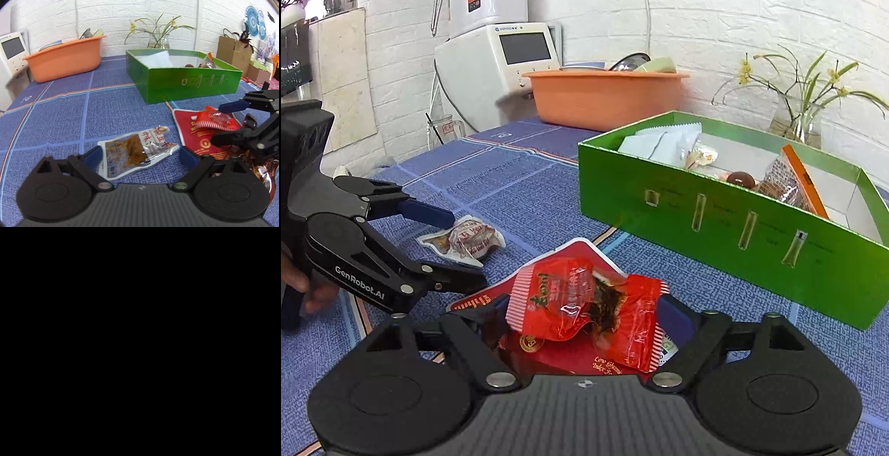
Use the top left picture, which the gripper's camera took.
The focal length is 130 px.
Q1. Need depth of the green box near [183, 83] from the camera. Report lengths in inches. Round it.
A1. 9 in

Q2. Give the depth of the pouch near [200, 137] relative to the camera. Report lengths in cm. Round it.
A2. 16 cm

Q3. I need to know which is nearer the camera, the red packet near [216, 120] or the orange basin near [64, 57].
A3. the red packet

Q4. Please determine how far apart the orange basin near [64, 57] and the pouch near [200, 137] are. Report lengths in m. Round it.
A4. 0.43 m

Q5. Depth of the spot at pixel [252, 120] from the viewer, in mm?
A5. 122 mm

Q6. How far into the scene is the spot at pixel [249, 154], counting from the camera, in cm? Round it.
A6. 11 cm

